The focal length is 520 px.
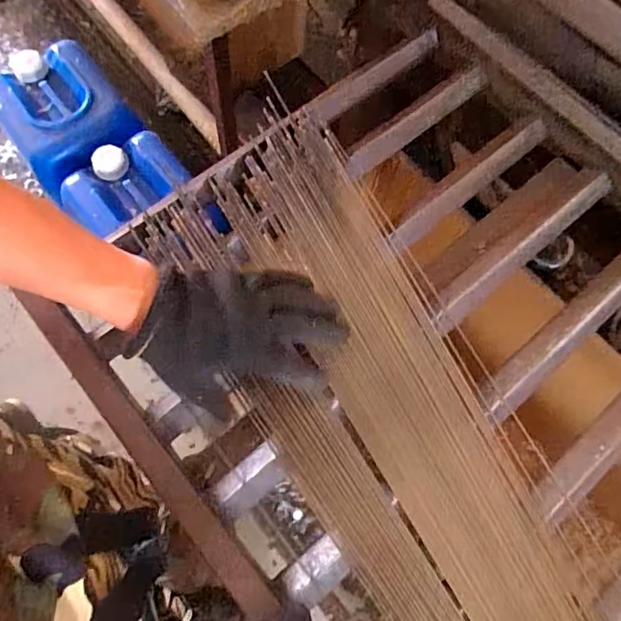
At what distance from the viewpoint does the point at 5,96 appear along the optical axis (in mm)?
1028

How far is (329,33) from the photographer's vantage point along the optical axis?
1219 millimetres

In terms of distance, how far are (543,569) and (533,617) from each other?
3.9 cm

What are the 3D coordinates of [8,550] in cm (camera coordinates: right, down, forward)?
(-16.7, 13.1, 29.0)

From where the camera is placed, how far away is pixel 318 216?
0.568m

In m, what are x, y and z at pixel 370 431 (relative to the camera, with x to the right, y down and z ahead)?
(0.056, 0.115, 0.512)

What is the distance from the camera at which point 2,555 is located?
28.4cm

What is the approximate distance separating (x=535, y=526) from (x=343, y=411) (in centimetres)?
19.7

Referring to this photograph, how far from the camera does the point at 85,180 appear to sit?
39.17 inches

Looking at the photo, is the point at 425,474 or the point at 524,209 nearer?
the point at 425,474

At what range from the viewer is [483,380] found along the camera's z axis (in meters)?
0.526

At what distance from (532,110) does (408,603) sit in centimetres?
55.8

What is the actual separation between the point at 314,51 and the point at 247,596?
119.6 cm

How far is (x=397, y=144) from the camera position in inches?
24.68

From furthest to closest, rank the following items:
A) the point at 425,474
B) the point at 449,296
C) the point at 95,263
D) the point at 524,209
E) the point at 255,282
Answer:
the point at 524,209 → the point at 449,296 → the point at 425,474 → the point at 255,282 → the point at 95,263

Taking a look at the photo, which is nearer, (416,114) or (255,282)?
(255,282)

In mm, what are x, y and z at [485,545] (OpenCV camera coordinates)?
(154, 206, 480)

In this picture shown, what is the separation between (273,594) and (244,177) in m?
0.414

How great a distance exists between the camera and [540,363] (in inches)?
20.89

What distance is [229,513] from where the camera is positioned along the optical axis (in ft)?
1.603

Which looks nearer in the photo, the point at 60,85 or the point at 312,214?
the point at 312,214

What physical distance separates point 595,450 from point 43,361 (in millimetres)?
1238

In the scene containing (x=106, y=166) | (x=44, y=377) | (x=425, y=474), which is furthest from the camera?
(x=44, y=377)
